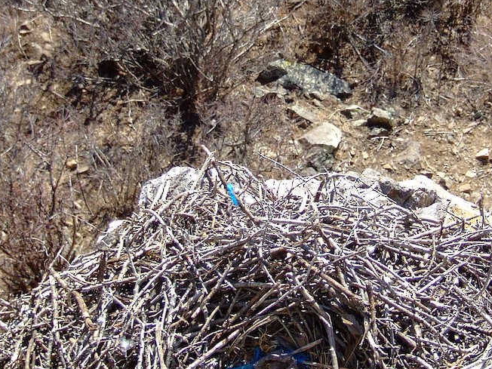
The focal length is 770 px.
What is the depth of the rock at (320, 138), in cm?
532.0
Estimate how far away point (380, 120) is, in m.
5.574
